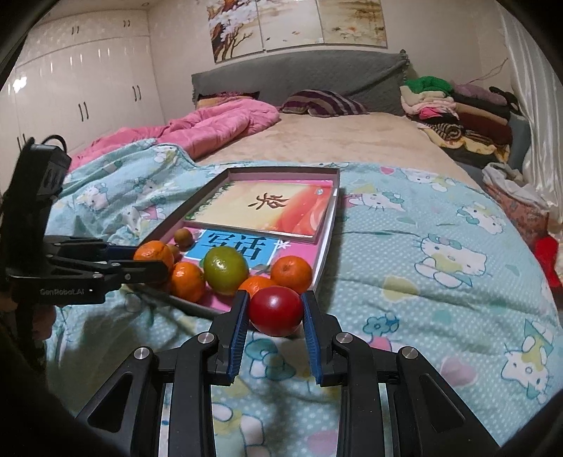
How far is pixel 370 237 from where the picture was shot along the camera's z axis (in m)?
0.24

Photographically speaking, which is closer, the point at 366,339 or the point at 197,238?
the point at 366,339

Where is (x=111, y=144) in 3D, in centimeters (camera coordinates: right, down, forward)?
(-81.8, -47.4, 75.7)

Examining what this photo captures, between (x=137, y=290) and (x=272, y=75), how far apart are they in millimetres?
2142

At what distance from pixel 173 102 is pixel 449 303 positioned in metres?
3.15

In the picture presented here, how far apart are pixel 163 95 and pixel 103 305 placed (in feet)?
10.19

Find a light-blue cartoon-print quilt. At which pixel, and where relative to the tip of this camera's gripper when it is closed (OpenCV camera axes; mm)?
(422,253), offset (162, -22, 76)

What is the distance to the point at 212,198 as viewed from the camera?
36.2cm

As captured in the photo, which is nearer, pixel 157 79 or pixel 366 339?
pixel 366 339

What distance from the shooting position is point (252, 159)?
0.56 m

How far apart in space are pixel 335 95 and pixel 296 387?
1640 mm

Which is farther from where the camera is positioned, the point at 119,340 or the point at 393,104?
the point at 393,104

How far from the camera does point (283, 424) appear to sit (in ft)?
0.35

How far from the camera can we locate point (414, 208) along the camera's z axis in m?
0.29

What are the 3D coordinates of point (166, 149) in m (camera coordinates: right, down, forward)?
(-0.320, -0.261, 0.525)

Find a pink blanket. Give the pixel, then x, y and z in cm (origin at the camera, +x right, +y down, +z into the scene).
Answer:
(218, 127), at (-23.8, -45.8, 76.7)

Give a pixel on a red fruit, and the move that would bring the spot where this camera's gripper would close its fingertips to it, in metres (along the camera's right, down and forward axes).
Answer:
(276, 309), offset (-0.002, -0.002, -0.025)

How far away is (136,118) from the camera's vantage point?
196.0cm

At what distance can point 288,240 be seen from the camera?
26.1 centimetres

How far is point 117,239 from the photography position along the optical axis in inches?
12.28
